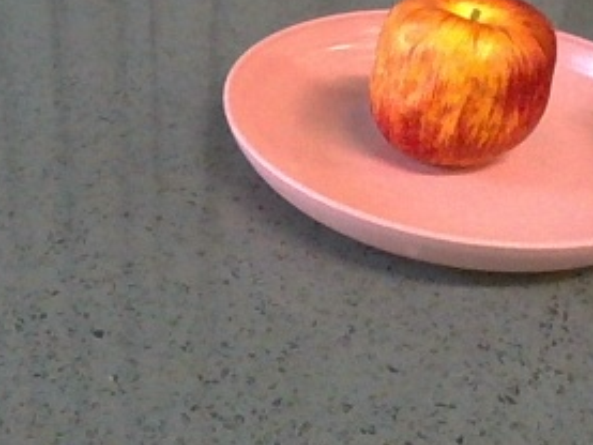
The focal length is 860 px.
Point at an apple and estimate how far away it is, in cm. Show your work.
Pixel: (463, 75)
Edges: (375, 62), (549, 94)
Size in pixels = √((549 - 375)² + (94 - 62)²) = 177 px
Real size ≈ 6.7 cm
Distance = focal length · real size / size in pixels = 860 · 6.7 / 177 = 32.6 cm
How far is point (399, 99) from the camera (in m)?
0.323
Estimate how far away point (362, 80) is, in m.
0.408
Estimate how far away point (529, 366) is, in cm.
25.4
